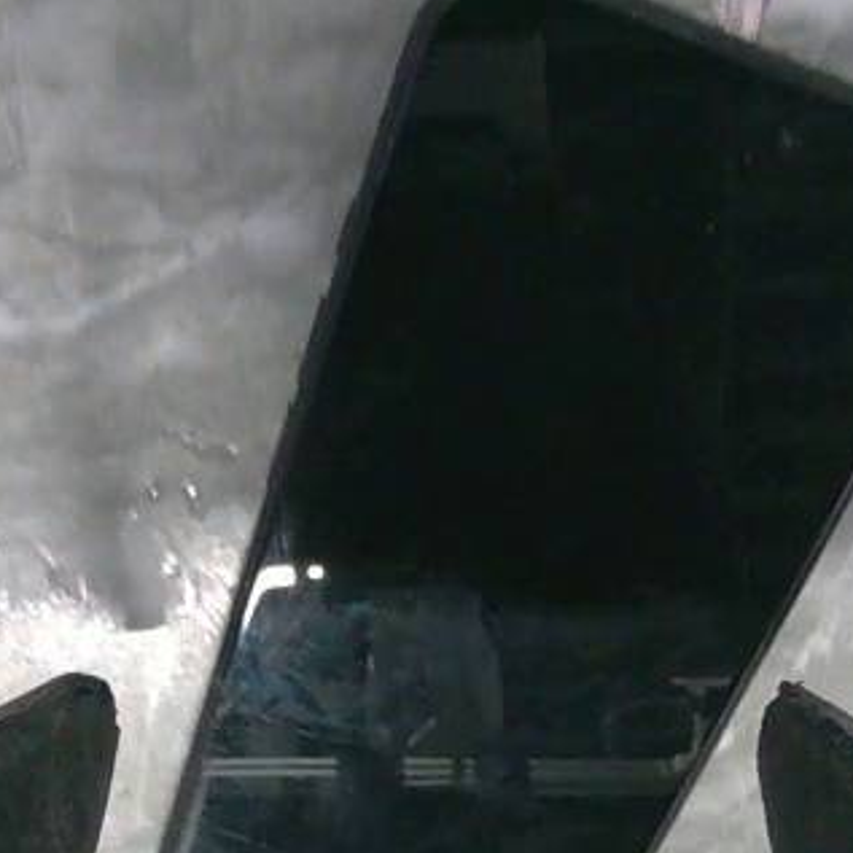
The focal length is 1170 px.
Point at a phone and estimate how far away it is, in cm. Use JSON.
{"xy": [668, 232], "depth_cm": 13.5}
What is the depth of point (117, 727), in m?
0.155
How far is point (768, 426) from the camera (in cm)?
14.6
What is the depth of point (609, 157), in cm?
13.1
